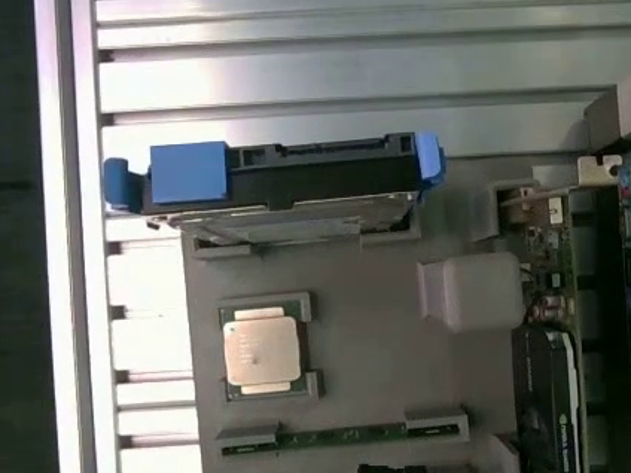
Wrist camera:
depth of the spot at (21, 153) I'd estimate 1.268 metres.
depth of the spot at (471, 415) I'd estimate 0.343 metres.
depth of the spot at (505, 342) I'd estimate 0.344 metres.
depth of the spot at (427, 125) I'd estimate 0.368 metres.
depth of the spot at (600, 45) I'd estimate 0.364 metres.
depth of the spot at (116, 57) I'd estimate 0.385 metres.
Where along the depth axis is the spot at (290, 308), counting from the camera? About 0.346 metres from the camera.
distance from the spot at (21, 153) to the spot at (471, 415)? Approximately 1.191 metres.
